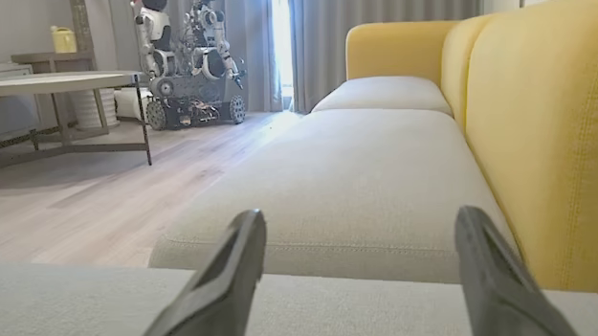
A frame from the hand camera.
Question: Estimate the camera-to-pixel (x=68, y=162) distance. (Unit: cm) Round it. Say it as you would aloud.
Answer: two hundred sixty-six centimetres

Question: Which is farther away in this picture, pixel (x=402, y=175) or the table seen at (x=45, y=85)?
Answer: the table seen at (x=45, y=85)

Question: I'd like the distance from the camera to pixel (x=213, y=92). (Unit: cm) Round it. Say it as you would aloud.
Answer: three hundred fifty-eight centimetres

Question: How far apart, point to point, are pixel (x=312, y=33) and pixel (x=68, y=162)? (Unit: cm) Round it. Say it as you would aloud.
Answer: two hundred five centimetres

